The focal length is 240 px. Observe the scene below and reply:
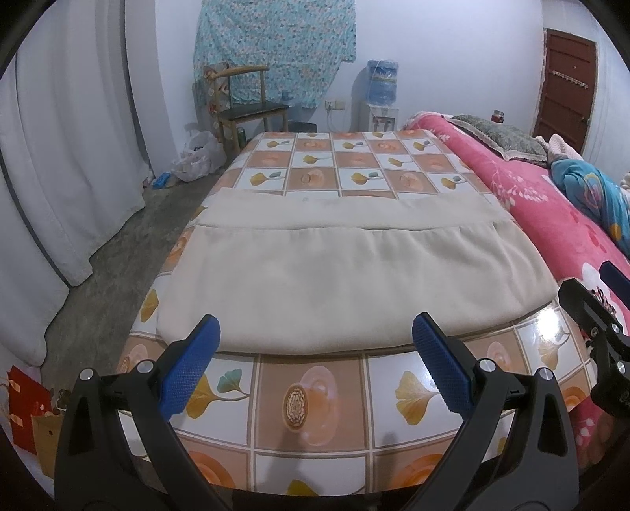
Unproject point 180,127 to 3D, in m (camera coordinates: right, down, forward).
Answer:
(-1.028, -0.938, 1.455)

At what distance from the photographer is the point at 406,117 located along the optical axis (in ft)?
5.981

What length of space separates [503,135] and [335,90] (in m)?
1.591

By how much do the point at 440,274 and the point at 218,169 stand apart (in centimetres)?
167.3

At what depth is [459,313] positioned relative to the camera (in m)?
0.212

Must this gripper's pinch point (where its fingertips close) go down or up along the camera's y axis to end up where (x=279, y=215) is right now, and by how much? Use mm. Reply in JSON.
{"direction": "up", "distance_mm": 80}

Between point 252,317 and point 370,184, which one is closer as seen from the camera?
point 252,317

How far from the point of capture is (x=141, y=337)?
213 millimetres

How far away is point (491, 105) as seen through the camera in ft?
5.381

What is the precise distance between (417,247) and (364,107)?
1.937 meters

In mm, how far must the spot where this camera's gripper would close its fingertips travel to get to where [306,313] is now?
92

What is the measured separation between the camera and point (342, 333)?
20.5 centimetres

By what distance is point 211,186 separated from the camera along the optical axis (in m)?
1.406

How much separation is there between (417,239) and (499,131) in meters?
0.697

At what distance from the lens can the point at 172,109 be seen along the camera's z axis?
1283 mm

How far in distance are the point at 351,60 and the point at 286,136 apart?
5.186 ft

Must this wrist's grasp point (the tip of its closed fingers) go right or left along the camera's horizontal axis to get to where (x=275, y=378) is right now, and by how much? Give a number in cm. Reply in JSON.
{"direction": "left", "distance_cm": 3.7}

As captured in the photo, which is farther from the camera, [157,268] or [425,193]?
[157,268]

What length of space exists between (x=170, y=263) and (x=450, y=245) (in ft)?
1.237

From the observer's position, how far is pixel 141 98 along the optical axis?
1.100m

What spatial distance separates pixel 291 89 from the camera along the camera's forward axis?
5.574ft

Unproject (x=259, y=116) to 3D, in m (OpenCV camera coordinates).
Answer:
(-0.348, -0.815, 1.284)

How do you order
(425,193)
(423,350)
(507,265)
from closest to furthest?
1. (423,350)
2. (507,265)
3. (425,193)

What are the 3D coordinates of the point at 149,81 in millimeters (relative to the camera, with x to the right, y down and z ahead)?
(-1132, -1147, 1030)

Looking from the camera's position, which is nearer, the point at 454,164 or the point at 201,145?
the point at 454,164

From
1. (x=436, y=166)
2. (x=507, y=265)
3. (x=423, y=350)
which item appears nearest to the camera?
(x=423, y=350)

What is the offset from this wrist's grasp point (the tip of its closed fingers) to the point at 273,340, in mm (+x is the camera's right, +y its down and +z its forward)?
(-38, 45, 72)
